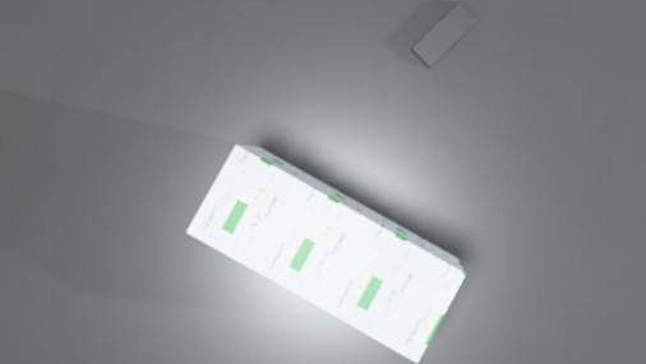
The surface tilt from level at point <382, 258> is 0°.
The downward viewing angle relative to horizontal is 85°.
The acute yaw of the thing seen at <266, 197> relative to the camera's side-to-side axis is 29°.
